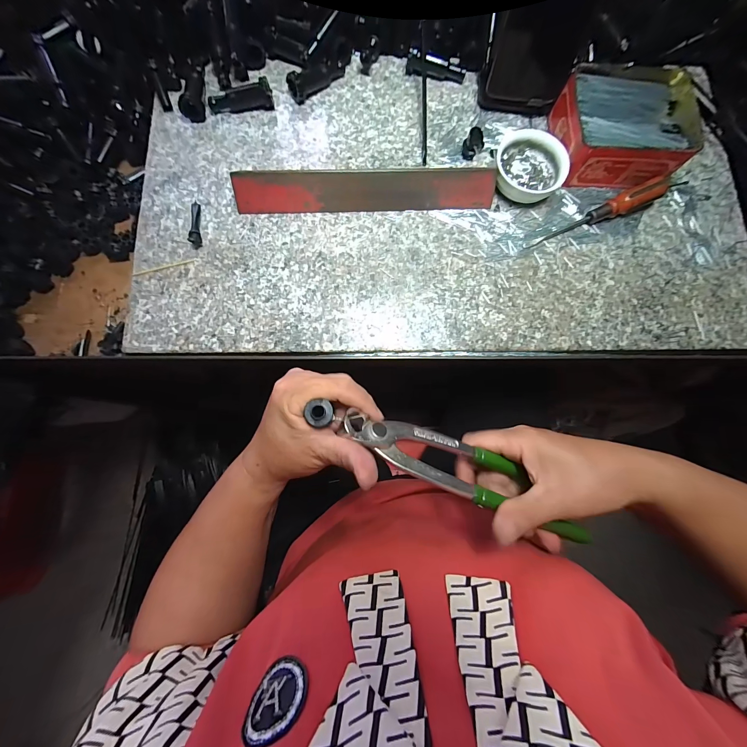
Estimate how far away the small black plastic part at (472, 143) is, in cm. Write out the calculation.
Edge pixels: (481, 129), (463, 159)
Actual span across the line of sight ≈ 3.7 cm
Span in the image = √((481 − 463)² + (159 − 129)²) = 35 px
Focal length ≈ 320 px
Distance from the camera = focal length × actual span ÷ span in the image = 320 × 3.7 ÷ 35 = 33.8 cm
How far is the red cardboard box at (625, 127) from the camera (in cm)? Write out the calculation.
Edge pixels: (548, 126), (702, 126)
Actual span across the line of sight ≈ 16.1 cm
Span in the image = 702 − 548 = 154 px
Distance from the camera = focal length × actual span ÷ span in the image = 320 × 16.1 ÷ 154 = 33.5 cm
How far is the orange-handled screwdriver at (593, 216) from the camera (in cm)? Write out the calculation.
Edge pixels: (526, 248), (667, 191)
Actual span across the line of sight ≈ 15.3 cm
Span in the image = √((667 − 526)² + (248 − 191)²) = 152 px
Distance from the camera = focal length × actual span ÷ span in the image = 320 × 15.3 ÷ 152 = 32.2 cm
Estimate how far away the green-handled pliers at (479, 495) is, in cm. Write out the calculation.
Edge pixels: (348, 435), (579, 525)
Actual span across the line of sight ≈ 17.7 cm
Span in the image = √((579 − 348)² + (525 − 435)²) = 248 px
Distance from the camera = focal length × actual span ÷ span in the image = 320 × 17.7 ÷ 248 = 22.8 cm
